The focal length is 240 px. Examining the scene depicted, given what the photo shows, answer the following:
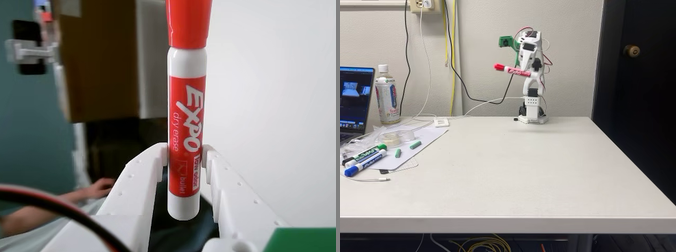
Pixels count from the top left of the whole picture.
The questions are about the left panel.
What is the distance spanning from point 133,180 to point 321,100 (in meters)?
0.236

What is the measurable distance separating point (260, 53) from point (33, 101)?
7.938ft

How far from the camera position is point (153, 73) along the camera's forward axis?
0.810 m

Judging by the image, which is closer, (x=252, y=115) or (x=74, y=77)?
(x=252, y=115)

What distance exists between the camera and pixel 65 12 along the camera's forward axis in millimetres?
669

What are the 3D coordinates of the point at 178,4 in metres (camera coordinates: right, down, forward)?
(0.005, -0.054, 0.104)

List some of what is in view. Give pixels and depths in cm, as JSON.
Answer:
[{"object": "red marker", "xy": [188, 89], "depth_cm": 12.1}, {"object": "brown cardboard box", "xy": [99, 48], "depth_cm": 73.4}]

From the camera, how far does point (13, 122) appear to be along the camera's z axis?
227.8 cm

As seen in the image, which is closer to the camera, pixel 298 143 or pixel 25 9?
pixel 298 143

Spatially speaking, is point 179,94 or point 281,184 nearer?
point 179,94

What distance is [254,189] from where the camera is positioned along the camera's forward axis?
356 millimetres

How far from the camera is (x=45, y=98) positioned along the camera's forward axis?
2337 mm

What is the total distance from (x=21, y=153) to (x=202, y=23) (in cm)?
268.4

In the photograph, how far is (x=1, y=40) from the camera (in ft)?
7.031

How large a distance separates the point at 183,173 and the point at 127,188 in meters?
0.052

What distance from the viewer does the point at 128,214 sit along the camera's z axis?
0.085 meters

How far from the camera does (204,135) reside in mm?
457

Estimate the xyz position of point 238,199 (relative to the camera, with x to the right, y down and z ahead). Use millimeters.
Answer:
(27, 29, 92)
